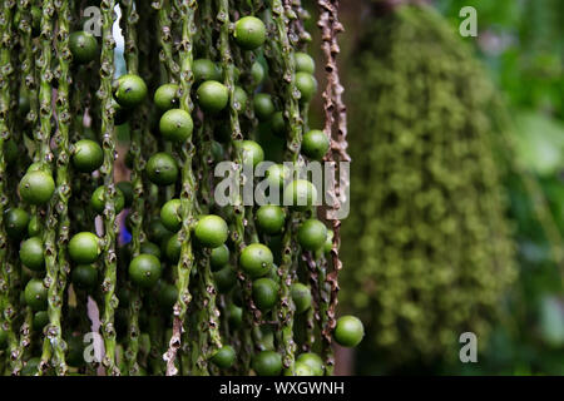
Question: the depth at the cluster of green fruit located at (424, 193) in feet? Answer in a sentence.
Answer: The estimated depth of the cluster of green fruit located at (424, 193) from the camera is 6.0 ft.

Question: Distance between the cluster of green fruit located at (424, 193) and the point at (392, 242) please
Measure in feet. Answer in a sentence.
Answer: The 3D distance between the cluster of green fruit located at (424, 193) and the point at (392, 242) comes to 0.3 ft.

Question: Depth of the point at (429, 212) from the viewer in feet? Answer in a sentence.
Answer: The camera sees the point at (429, 212) at a depth of 6.0 ft.

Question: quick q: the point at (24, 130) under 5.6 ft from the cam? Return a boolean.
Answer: true

